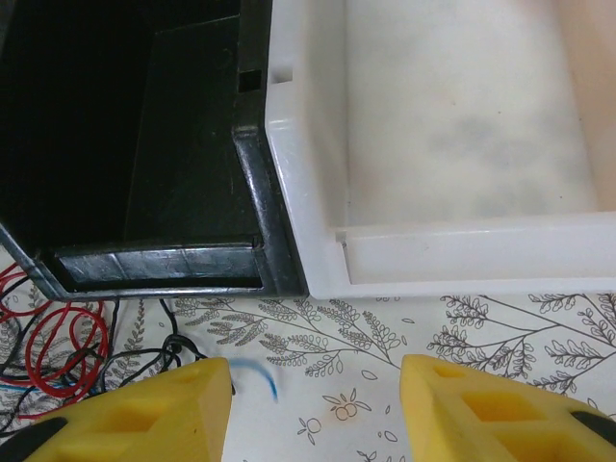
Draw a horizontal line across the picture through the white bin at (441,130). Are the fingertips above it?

no

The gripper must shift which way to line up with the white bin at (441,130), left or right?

right

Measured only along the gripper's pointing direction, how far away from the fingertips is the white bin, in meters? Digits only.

0.10

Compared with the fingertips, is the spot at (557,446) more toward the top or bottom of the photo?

bottom

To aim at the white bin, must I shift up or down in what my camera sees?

up

